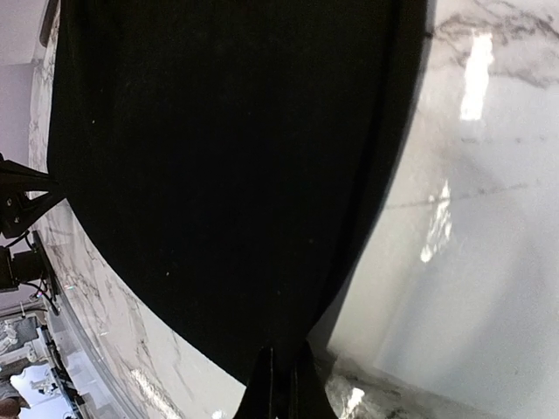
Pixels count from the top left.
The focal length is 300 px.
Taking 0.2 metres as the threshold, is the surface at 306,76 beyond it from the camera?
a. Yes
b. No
b.

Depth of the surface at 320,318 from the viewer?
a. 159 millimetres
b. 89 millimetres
b.

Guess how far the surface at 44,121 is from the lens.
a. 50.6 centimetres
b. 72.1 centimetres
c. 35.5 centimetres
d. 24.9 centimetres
c.

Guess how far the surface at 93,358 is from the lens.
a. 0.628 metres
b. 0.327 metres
b.

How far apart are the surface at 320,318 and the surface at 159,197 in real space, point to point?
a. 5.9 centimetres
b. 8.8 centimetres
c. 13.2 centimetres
b.

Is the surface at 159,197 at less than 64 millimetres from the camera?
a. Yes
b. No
b.

